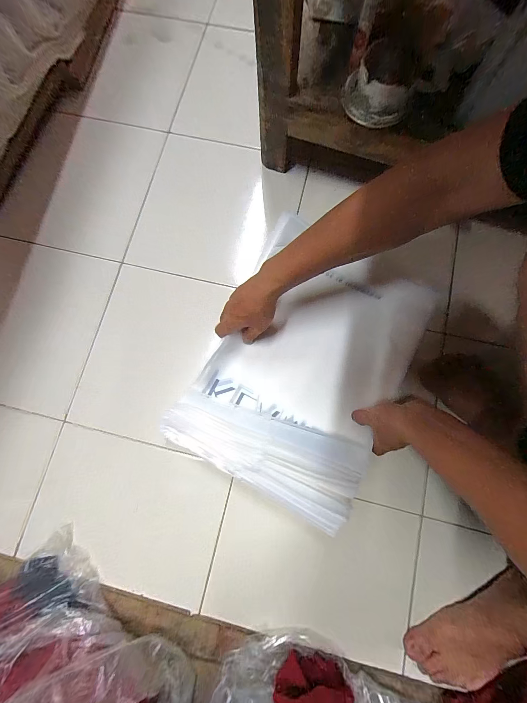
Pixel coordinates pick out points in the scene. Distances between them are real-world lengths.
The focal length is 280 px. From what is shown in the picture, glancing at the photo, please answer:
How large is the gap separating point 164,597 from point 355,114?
76.5 centimetres

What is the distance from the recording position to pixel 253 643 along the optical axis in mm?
398

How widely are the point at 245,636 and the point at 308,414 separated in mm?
327

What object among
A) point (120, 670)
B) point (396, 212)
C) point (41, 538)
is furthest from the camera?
point (41, 538)

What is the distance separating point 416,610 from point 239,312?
1.653ft

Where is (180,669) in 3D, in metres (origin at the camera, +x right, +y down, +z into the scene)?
(-0.115, 0.441, 0.391)

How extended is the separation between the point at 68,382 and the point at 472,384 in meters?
0.932

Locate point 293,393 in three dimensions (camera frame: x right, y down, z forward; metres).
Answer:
(0.050, 0.070, 0.473)

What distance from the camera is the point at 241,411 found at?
43.8 centimetres

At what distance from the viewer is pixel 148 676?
1.187ft

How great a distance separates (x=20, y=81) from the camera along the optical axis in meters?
0.541

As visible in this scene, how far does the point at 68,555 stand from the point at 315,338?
0.520m

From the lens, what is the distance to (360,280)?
19.65 inches

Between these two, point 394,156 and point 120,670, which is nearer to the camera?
point 120,670

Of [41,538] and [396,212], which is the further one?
[41,538]

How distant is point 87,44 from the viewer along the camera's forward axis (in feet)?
2.158

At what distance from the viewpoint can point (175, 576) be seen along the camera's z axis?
44.2cm

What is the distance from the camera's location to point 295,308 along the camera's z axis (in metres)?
0.500

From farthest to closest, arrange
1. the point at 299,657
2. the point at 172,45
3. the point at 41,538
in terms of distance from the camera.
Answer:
the point at 172,45 → the point at 41,538 → the point at 299,657

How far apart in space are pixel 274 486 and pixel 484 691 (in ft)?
1.275

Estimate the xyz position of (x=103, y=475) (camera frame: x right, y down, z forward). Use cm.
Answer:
(-27.4, 21.2, 48.1)

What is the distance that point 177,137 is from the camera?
1.915 feet

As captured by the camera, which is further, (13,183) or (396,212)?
(13,183)
